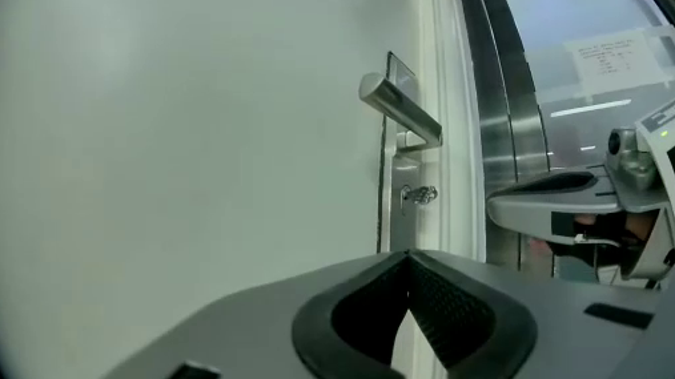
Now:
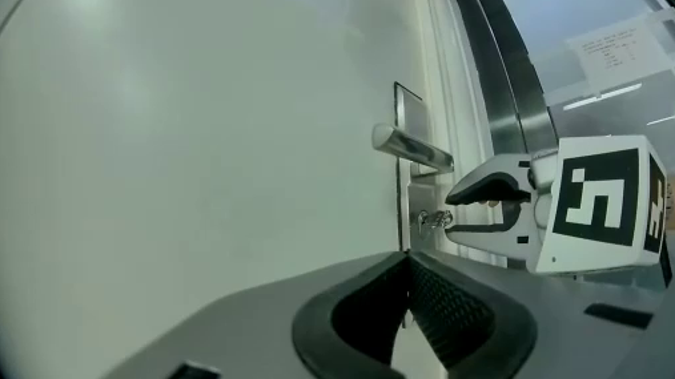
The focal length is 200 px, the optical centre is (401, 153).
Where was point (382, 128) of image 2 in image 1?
[371, 77]
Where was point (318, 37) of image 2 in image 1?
out of view
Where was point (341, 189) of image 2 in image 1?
[320, 146]
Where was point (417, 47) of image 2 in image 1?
[415, 25]
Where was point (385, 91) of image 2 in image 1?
[379, 58]
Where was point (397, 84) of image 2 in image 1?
[391, 54]
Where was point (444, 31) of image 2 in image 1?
[444, 15]
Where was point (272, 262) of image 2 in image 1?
[232, 214]
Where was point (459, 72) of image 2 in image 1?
[456, 57]
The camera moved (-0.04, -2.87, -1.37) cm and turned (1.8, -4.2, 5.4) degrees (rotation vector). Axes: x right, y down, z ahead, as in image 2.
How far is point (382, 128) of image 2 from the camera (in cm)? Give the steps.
Match in image 1: (371, 77)
Lens distortion: small
Corrected for the turn = (371, 77) rotated by (-1.8, 4.2, -5.4) degrees = (380, 87)
Shift in y = 87 - 128 = -41 px
Pixels from centre = 87 - 153 = -66 px
Depth = (focal length · move down - pixels from centre · move ahead) / shift = (200 · (-2.87) - (-66) · (-1.37)) / (-41) = (-574 - 90.42) / (-41) = -664.42 / (-41) = 16.2 cm
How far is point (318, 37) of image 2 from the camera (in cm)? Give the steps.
Match in image 1: out of view, so can't triangulate
Depth by eye ≈ 19.6 cm
